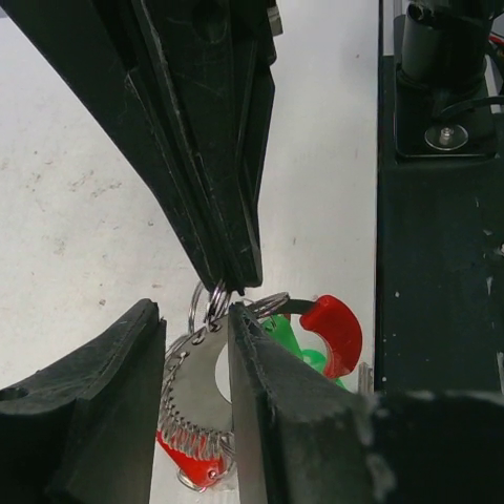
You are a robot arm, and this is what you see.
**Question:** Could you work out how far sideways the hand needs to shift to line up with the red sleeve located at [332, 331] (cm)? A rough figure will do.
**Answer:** 6 right

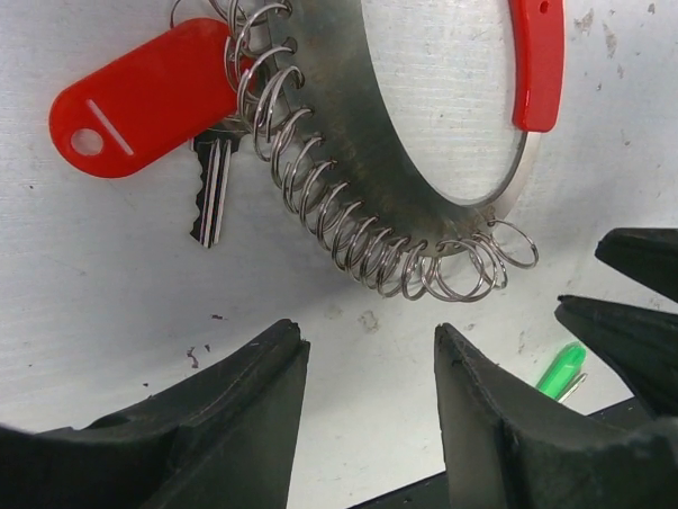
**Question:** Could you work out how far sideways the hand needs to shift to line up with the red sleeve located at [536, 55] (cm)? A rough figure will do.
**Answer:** 5 right

